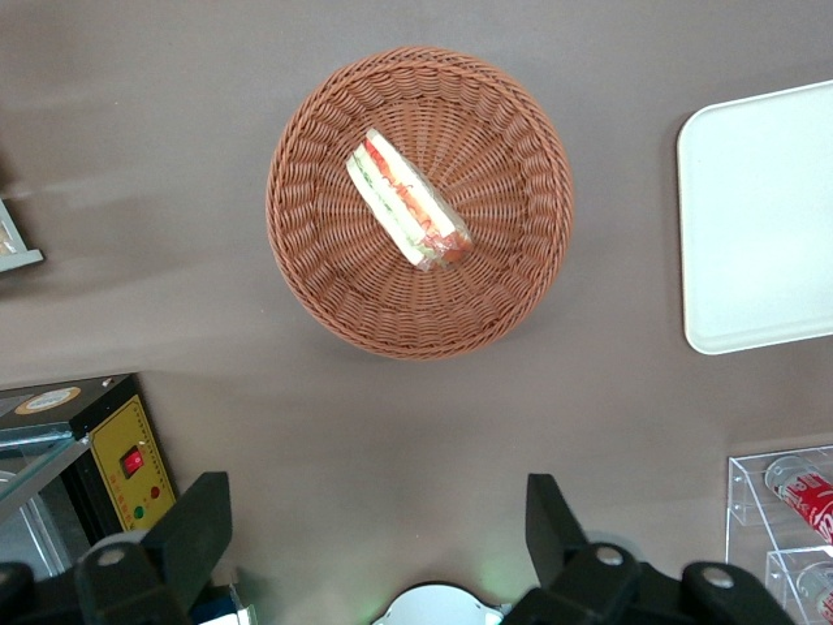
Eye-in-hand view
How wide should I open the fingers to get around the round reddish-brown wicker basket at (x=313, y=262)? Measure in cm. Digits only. 29.0
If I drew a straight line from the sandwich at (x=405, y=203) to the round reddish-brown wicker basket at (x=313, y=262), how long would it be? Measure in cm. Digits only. 14.0
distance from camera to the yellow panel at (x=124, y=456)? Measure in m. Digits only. 0.561
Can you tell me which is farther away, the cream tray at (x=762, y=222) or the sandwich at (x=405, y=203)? cream tray
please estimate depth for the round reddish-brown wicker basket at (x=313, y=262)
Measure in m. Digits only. 0.525
